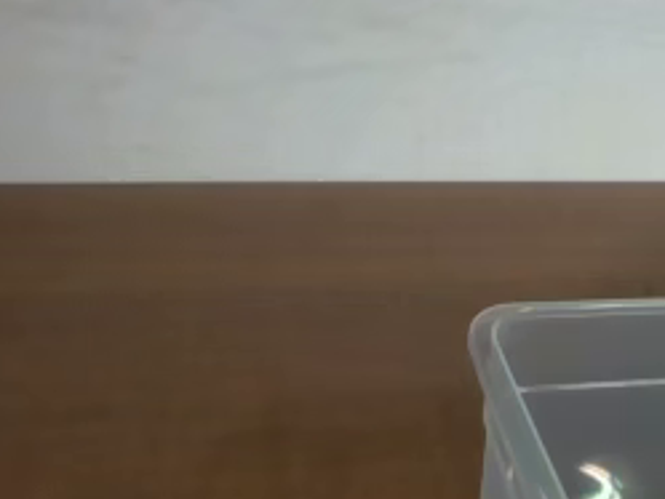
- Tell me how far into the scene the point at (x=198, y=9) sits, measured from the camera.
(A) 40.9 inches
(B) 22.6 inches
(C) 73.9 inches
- B
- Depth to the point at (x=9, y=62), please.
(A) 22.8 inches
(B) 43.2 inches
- A
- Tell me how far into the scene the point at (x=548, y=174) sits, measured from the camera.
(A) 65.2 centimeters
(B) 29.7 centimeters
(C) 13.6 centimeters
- A
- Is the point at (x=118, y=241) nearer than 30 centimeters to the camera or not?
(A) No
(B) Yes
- A
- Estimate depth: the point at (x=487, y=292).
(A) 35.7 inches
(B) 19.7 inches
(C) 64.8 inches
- B
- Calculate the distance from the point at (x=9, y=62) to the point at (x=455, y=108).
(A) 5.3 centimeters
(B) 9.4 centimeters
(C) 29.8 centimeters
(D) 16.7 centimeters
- C
